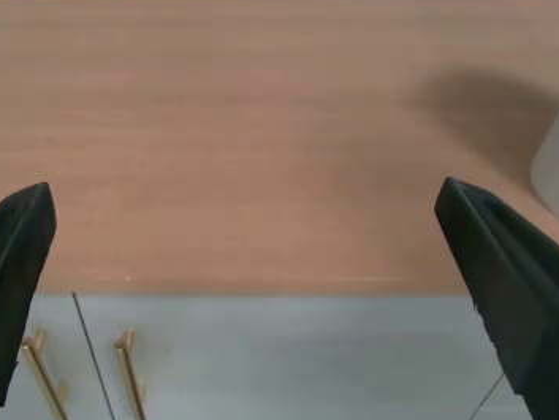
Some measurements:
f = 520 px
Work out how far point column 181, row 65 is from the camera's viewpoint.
around 25.1 inches
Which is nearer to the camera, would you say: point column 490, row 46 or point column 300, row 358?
point column 300, row 358
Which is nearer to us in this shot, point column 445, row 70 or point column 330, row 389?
point column 330, row 389
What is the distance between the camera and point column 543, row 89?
around 25.6 inches
